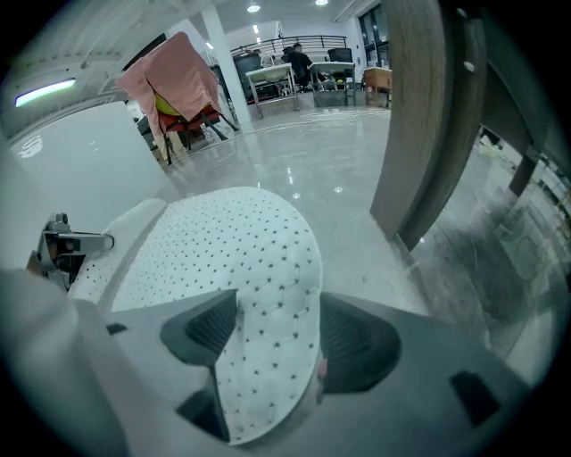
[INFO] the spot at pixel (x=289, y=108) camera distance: 2085 mm
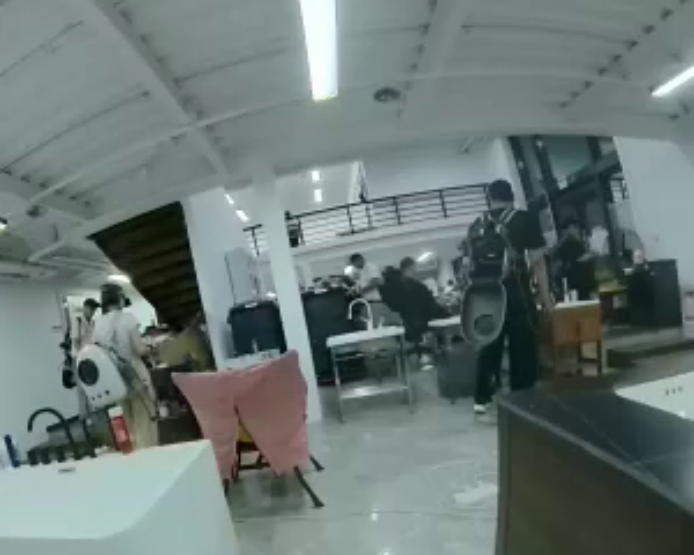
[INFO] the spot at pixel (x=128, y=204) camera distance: 3402 mm
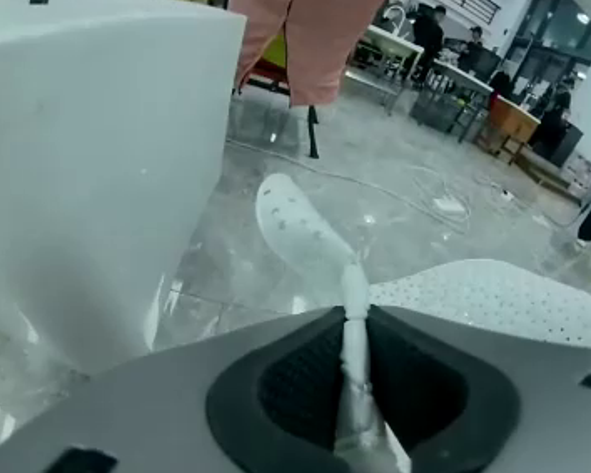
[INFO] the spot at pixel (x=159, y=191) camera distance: 443 mm
